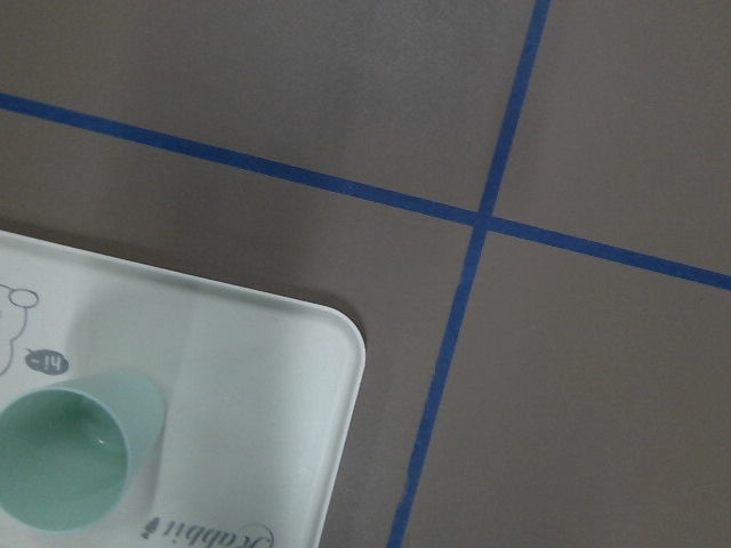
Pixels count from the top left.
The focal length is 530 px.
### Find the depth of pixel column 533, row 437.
0.367 meters.

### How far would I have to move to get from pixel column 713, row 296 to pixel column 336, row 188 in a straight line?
0.272 meters.

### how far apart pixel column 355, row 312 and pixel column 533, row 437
0.153 meters.

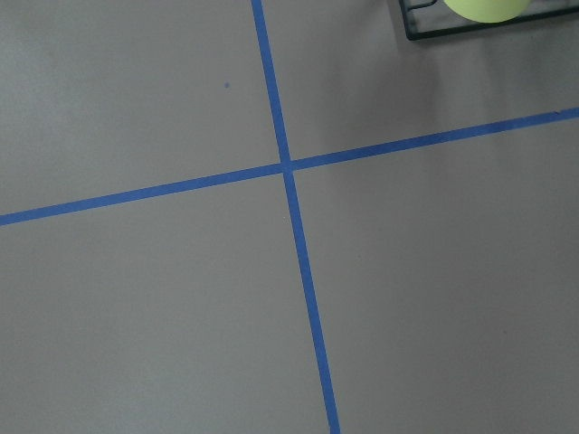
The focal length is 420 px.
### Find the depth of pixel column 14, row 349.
0.423 meters.

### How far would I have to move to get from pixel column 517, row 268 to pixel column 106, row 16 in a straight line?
0.481 meters.

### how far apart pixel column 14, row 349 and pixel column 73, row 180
0.182 meters.

